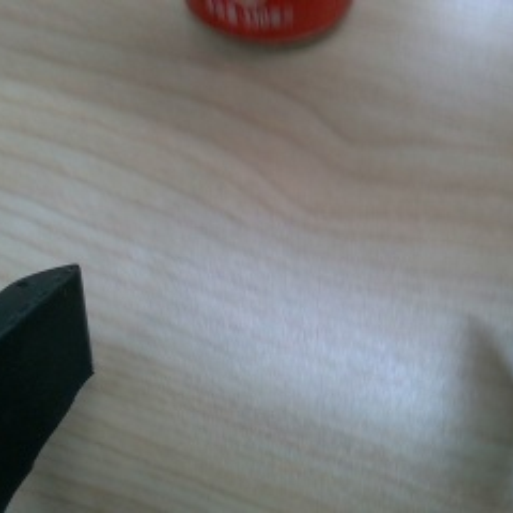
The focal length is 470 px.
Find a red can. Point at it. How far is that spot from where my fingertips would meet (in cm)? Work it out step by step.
Where the fingertips would meet: at (303, 283), depth ~ 11.2 cm
Red can: at (285, 26), depth ~ 13.5 cm
Ahead = object depth - fingertip depth = 13.5 - 11.2 = 2.3 cm
Right of the fingertips ~ -0.3 cm
Down from the fingertips ~ -7.3 cm
Straight-line distance = sqrt(ahead**2 + right**2 + down**2) = sqrt(2.3**2 + (-0.3)**2 + (-7.3)**2) = 7.7 cm
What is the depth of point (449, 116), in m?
0.133
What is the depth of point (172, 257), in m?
0.114
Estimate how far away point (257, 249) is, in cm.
11.5
